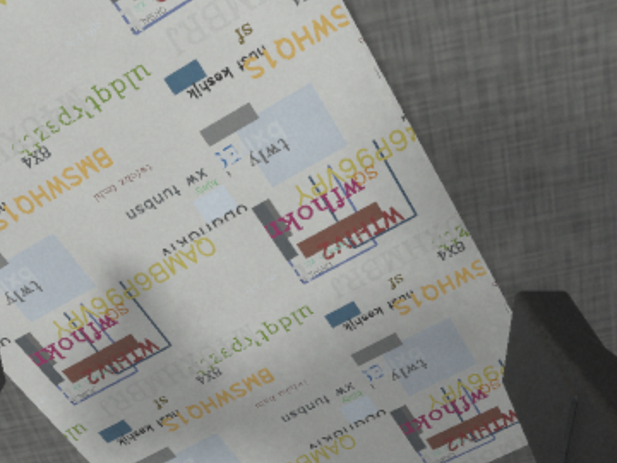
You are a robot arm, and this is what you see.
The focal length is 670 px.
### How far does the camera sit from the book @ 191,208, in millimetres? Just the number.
168

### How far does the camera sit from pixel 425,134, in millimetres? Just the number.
179

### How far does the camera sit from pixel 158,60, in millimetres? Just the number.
152

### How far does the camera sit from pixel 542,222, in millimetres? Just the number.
192

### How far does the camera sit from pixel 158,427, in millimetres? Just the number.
198

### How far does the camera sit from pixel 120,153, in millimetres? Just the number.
161

